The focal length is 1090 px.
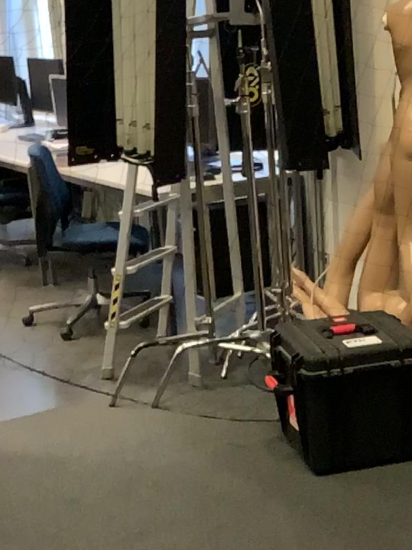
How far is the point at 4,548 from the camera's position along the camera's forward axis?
328 cm

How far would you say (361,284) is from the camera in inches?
178

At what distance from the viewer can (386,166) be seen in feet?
14.2

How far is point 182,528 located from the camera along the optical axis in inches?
131

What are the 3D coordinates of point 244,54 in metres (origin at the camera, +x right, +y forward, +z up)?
(0.17, 4.71, 0.94)

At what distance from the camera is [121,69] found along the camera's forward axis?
13.7ft

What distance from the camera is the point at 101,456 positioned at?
3.93 metres

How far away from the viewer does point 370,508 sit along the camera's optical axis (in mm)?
3362

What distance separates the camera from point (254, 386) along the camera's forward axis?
457 centimetres

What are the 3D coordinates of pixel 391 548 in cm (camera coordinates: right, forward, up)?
(54, 309, -79)

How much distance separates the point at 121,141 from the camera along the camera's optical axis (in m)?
4.27
